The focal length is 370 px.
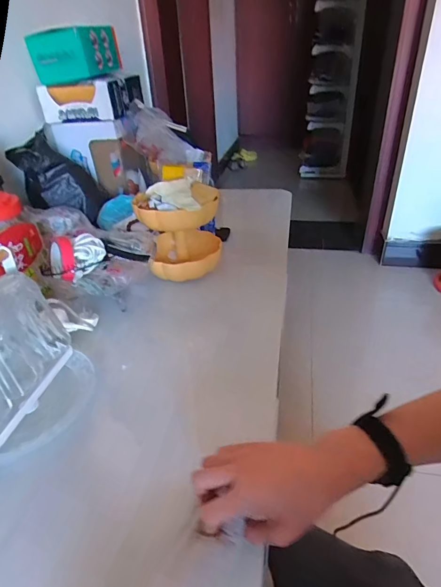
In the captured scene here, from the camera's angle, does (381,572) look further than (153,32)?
No

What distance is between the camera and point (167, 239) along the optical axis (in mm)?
914

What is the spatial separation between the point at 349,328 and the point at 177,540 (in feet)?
5.184

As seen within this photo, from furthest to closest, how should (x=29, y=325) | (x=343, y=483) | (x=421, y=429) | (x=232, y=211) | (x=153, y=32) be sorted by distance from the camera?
(x=153, y=32) → (x=232, y=211) → (x=29, y=325) → (x=421, y=429) → (x=343, y=483)

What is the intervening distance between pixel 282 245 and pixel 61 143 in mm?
762

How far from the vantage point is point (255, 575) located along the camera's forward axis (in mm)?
452

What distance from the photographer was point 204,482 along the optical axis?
35.7 centimetres

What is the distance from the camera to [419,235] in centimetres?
187.6

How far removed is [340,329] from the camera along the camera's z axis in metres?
1.887

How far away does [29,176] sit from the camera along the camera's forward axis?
97.2 centimetres

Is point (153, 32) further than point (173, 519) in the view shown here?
Yes

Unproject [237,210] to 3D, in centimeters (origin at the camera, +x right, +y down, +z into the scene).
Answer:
(5.2, -26.1, 117.4)

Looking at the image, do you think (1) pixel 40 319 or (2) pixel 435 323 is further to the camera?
(2) pixel 435 323

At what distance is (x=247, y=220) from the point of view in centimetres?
120.4

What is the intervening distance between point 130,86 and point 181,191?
1.928 ft

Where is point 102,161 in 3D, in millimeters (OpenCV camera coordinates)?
(-362, -405, 1148)

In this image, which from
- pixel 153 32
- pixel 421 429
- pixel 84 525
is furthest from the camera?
pixel 153 32

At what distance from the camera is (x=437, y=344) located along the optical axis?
5.798ft

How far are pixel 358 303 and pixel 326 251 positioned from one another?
13.85 inches

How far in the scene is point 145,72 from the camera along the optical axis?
5.582 feet

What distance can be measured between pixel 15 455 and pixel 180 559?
0.831 ft

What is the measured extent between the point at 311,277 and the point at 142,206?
130.8 centimetres

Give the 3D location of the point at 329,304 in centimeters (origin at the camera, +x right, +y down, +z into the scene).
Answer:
(54.9, 5.3, 188.9)
